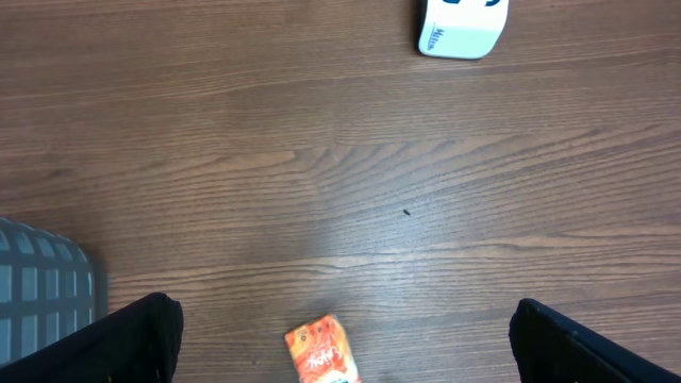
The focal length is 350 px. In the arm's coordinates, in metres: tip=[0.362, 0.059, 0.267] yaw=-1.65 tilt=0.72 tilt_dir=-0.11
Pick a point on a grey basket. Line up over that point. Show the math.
Grey basket: pixel (43, 287)
Spot straight below the gripper: (333, 293)
Gap right in the image: about -0.210 m
Gap up in the image: about 0.004 m
Image right, in the arm's axes = (cos(yaw), sin(yaw)) = (cos(-1.65), sin(-1.65)) = (-0.079, -0.997)
Image up, in the arm's axes = (-sin(yaw), cos(yaw)) = (0.997, -0.079)
Move = gap right * image right + gap up * image up = -0.210 * (-0.079, -0.997) + 0.004 * (0.997, -0.079) = (0.021, 0.209) m
New position = tip + move = (0.362, 0.059) + (0.021, 0.209) = (0.383, 0.268) m
Distance to move = sqrt(0.021^2 + 0.209^2) = 0.210 m
Already lined up (within 0.02 m)? 0.210 >= 0.02, so no
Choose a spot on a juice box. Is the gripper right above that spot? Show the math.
Juice box: pixel (322, 352)
Spot straight below the gripper: (333, 293)
Gap right in the image: about -0.008 m
Gap up in the image: about -0.053 m
Image right, in the arm's axes = (cos(yaw), sin(yaw)) = (cos(-1.65), sin(-1.65)) = (-0.079, -0.997)
Image up, in the arm's axes = (-sin(yaw), cos(yaw)) = (0.997, -0.079)
Move = gap right * image right + gap up * image up = -0.008 * (-0.079, -0.997) + (-0.053) * (0.997, -0.079) = (-0.052, 0.012) m
New position = tip + move = (0.362, 0.059) + (-0.052, 0.012) = (0.310, 0.071) m
Distance to move = sqrt((-0.052)^2 + 0.012^2) = 0.053 m
Lined up (within 0.02 m)? 0.053 >= 0.02, so no
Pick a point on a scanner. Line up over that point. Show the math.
Scanner: pixel (461, 25)
Spot straight below the gripper: (333, 293)
Gap right in the image: about 0.139 m
Gap up in the image: about 0.289 m
Image right, in the arm's axes = (cos(yaw), sin(yaw)) = (cos(-1.65), sin(-1.65)) = (-0.079, -0.997)
Image up, in the arm's axes = (-sin(yaw), cos(yaw)) = (0.997, -0.079)
Move = gap right * image right + gap up * image up = 0.139 * (-0.079, -0.997) + 0.289 * (0.997, -0.079) = (0.277, -0.161) m
New position = tip + move = (0.362, 0.059) + (0.277, -0.161) = (0.639, -0.102) m
Distance to move = sqrt(0.277^2 + (-0.161)^2) = 0.320 m
Already lined up (within 0.02 m)? 0.320 >= 0.02, so no
